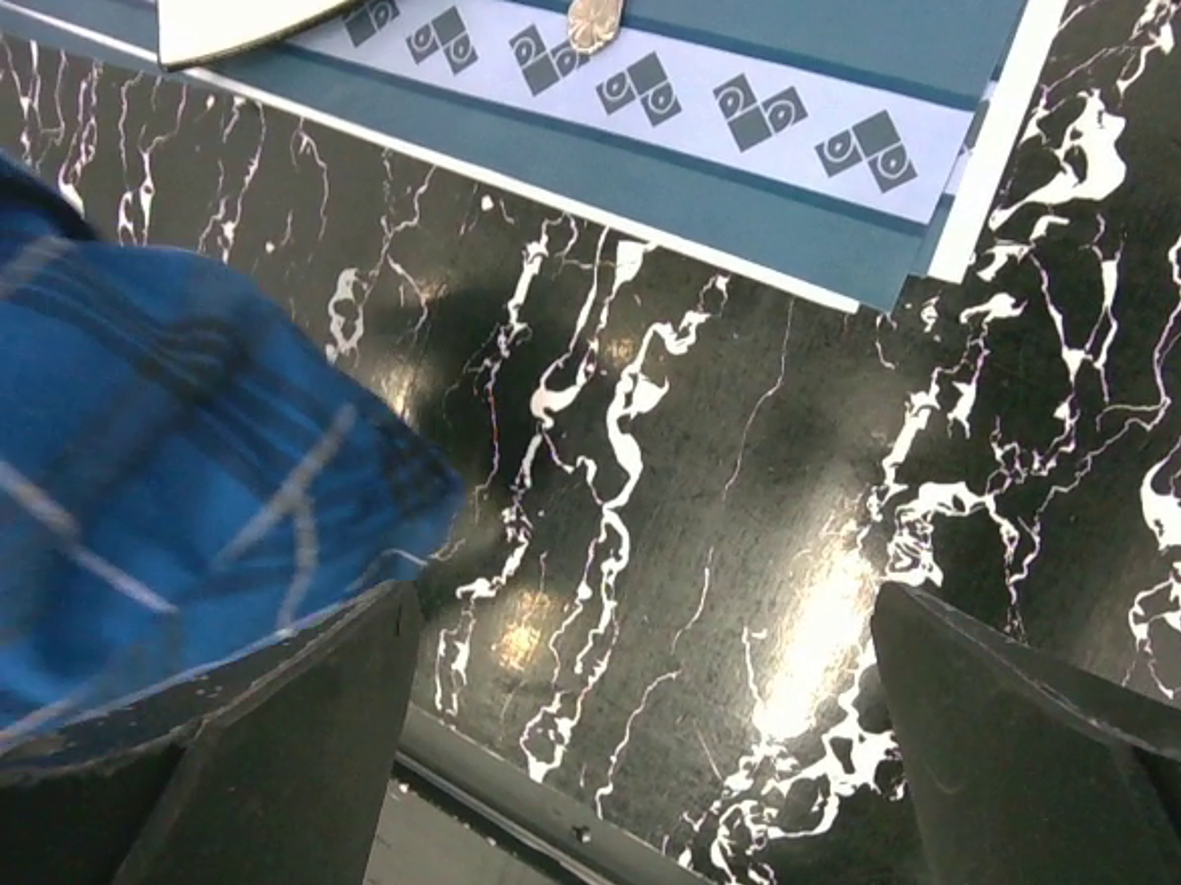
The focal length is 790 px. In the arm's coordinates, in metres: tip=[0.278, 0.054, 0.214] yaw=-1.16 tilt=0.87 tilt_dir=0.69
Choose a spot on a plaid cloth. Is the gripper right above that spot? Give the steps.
Plaid cloth: pixel (208, 488)
Spot straight below the gripper: (800, 517)
Offset right in the picture ≈ -0.141 m
Offset up in the picture ≈ 0.019 m
Picture right, in the arm's axes = (cos(yaw), sin(yaw)) = (cos(-1.16), sin(-1.16)) = (0.399, -0.917)
Picture up, in the arm's axes = (-sin(yaw), cos(yaw)) = (0.917, 0.399)
Move = offset right * picture right + offset up * picture up = -0.141 * (0.399, -0.917) + 0.019 * (0.917, 0.399) = (-0.039, 0.137) m
New position = tip + move = (0.278, 0.054) + (-0.039, 0.137) = (0.239, 0.191) m
Length of the move = sqrt((-0.039)^2 + 0.137^2) = 0.142 m
Lined up (within 0.02 m)? 0.142 >= 0.02, so no
